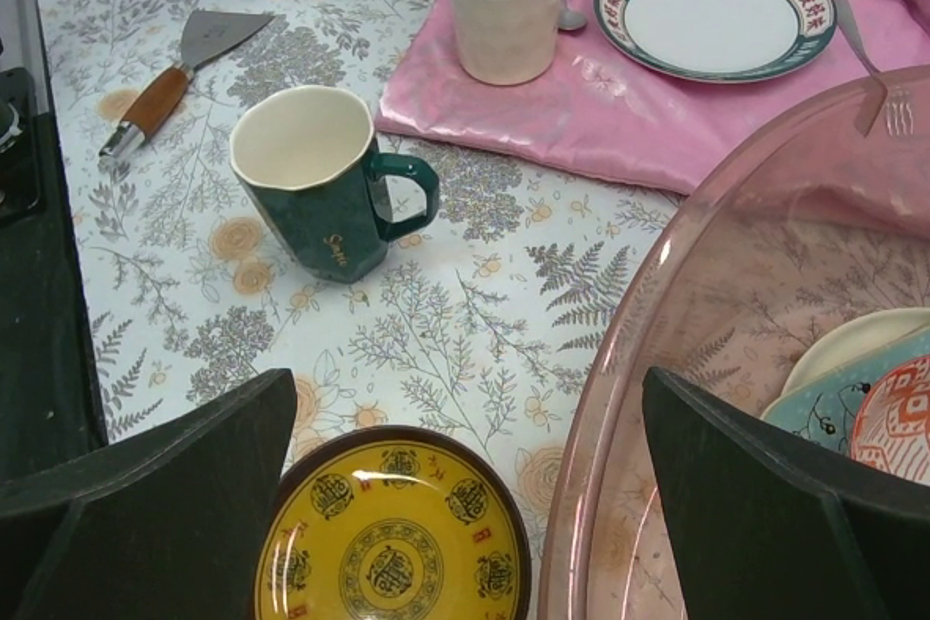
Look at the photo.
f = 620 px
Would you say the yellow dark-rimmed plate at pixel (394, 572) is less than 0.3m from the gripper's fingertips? Yes
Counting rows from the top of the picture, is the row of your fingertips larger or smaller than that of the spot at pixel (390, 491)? Smaller
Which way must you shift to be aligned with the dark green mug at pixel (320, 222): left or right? Left
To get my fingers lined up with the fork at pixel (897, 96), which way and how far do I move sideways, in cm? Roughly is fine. 19cm right
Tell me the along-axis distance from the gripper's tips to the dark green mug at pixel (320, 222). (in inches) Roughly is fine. Approx. 7in
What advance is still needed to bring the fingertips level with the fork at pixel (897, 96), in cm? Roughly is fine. Approx. 17cm
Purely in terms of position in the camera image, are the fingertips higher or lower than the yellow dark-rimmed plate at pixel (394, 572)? Higher
